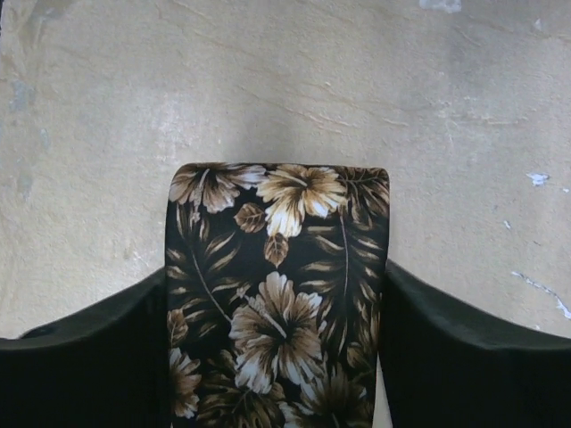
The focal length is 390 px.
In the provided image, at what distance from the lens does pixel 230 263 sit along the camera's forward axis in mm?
102

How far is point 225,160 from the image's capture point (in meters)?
0.156

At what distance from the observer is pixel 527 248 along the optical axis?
0.155 m

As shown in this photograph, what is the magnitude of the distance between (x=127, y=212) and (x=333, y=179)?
0.088 metres

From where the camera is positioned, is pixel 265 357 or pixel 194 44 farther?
pixel 194 44

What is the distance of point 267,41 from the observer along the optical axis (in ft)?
0.519

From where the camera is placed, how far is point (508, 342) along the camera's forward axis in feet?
0.208

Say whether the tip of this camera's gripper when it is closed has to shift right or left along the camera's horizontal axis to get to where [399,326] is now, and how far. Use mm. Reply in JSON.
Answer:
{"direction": "right", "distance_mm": 32}

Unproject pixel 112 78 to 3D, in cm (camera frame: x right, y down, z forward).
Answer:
(-7.0, -5.5, 15.7)

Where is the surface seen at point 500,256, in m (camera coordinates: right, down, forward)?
(0.086, 0.017, 0.155)

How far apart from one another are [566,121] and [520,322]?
84mm

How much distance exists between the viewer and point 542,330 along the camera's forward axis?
0.504 feet

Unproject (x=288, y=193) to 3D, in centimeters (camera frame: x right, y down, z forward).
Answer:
(0.1, -0.6, 10.8)

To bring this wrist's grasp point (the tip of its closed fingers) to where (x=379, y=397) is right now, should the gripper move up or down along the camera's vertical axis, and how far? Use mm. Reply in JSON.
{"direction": "down", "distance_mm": 52}

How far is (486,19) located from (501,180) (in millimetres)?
67

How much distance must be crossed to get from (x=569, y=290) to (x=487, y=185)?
5.4 cm

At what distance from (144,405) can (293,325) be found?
1.58 inches

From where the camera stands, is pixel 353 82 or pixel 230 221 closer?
pixel 230 221

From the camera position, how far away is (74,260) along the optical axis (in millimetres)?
153

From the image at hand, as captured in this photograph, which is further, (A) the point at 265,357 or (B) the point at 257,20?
(B) the point at 257,20

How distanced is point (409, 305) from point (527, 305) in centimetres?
9.1

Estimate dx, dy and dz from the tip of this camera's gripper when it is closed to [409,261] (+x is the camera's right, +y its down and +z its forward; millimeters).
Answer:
(52, 1, 5)

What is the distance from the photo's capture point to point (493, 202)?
15.6 centimetres

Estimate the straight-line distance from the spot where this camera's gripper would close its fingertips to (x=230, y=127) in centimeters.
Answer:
5.7

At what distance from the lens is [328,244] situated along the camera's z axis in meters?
0.102
